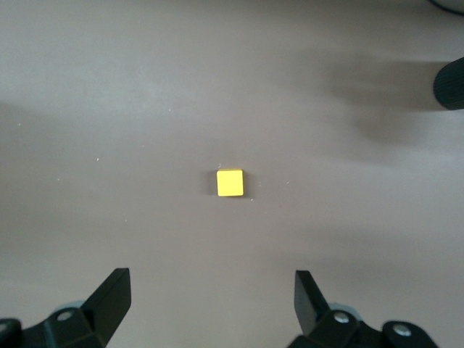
> Need the vertical delta between the gripper's pointing axis and the yellow block in gripper coordinates. Give it in centimeters.
0.8 up
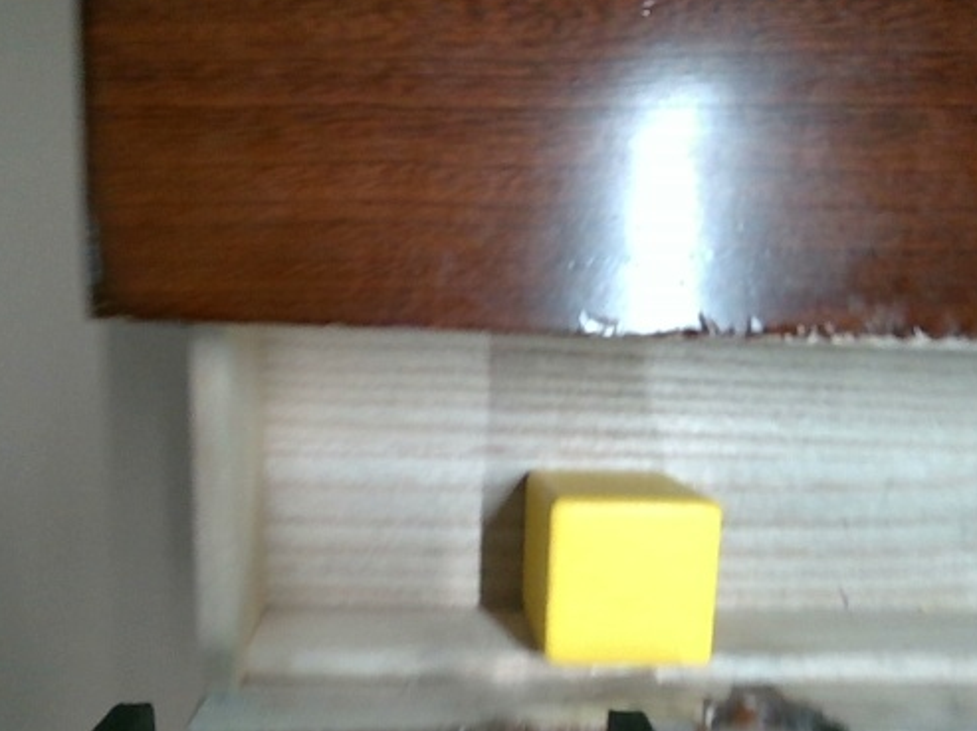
> Need the vertical delta between the gripper's pointing axis and the yellow block in gripper coordinates. Give it in centimeters.
2.4 up
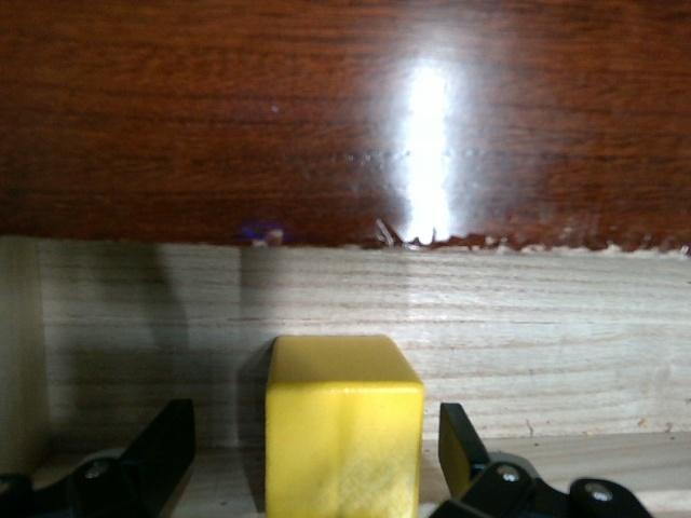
> Need the vertical delta between the gripper's pointing axis and the yellow block in gripper coordinates. Give it in centimeters.
2.4 up
